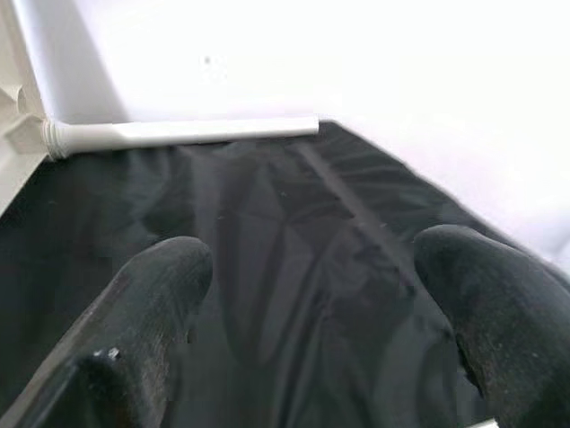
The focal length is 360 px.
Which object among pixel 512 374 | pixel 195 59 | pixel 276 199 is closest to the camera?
pixel 512 374

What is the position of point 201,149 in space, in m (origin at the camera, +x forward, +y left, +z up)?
(0.481, 0.111, 0.086)

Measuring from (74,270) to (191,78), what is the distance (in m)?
0.373

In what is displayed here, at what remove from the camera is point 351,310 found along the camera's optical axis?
0.256 m

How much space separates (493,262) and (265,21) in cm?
55.7

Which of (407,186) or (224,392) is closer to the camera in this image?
(224,392)

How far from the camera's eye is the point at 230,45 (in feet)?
1.794

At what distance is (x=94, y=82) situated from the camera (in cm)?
53.3

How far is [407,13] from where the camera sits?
1.898ft

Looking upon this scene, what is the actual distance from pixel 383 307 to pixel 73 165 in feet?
1.248

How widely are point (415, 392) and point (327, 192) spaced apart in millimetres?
256

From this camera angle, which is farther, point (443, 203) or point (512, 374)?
point (443, 203)

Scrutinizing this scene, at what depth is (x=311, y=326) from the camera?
242 mm

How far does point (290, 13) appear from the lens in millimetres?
542

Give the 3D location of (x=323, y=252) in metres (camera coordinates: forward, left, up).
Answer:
(0.319, -0.034, -0.033)

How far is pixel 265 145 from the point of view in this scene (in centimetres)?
51.1

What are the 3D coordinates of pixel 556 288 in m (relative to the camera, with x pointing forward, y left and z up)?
(0.066, -0.049, -0.013)

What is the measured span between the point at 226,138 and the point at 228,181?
105 millimetres

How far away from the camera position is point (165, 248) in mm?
85

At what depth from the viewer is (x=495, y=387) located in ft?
0.231

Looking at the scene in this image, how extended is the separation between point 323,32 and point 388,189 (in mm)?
293

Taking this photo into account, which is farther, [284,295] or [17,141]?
[17,141]

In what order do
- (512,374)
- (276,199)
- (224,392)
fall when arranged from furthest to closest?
(276,199) → (224,392) → (512,374)
